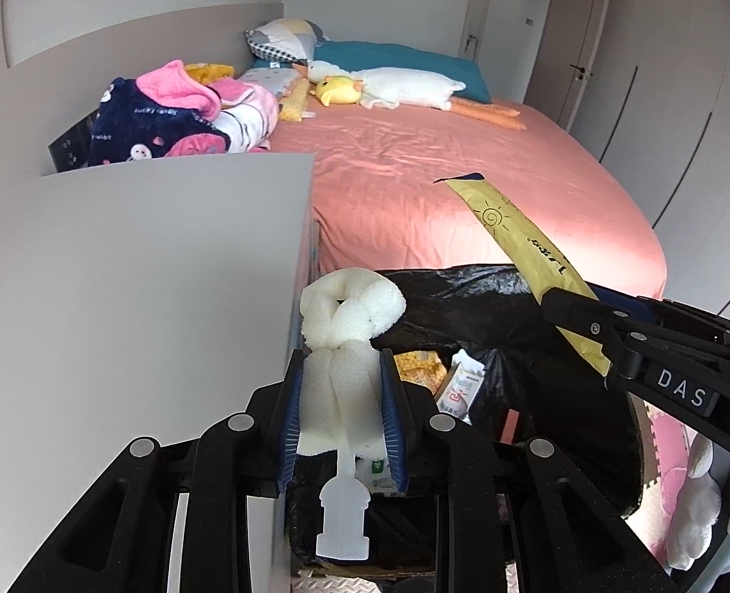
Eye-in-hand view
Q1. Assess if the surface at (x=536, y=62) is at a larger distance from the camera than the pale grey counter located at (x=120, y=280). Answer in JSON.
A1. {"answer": true}

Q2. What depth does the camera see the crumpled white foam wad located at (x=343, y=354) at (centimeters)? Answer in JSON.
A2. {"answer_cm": 10.8}

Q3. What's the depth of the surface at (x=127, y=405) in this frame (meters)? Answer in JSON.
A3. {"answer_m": 0.162}

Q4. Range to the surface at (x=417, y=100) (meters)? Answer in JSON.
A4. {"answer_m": 1.334}

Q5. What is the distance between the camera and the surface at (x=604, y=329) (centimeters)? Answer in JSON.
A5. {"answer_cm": 11.2}

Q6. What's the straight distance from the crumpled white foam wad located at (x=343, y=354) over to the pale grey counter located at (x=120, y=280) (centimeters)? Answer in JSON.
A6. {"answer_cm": 23.1}

